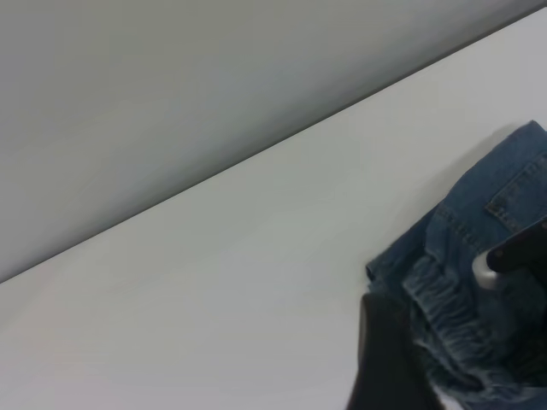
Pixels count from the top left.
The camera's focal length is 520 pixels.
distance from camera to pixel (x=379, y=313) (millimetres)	113
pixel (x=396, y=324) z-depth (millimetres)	108
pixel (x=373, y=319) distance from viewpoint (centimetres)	11
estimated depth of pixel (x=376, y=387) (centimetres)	9
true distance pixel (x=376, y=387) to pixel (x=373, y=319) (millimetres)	26
